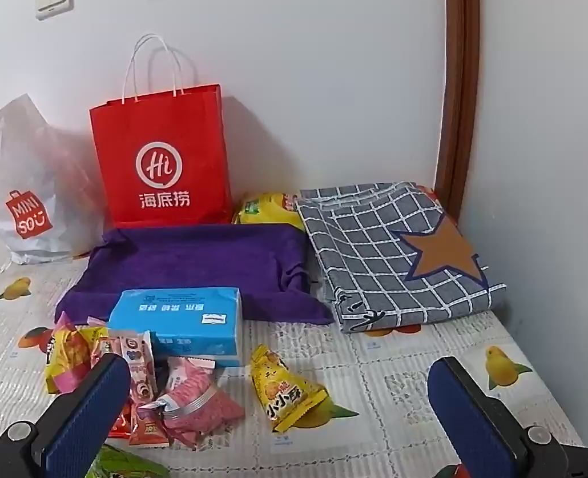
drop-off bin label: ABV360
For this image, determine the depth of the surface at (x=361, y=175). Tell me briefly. 73.3 cm or so.
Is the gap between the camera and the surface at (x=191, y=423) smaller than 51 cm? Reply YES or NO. YES
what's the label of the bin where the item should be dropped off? the drop-off bin is labelled ABV360.
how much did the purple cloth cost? can't tell from the photo
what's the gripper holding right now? nothing, it's empty
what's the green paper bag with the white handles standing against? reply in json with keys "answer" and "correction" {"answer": "the wall", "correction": "the paper bag is red, not green"}
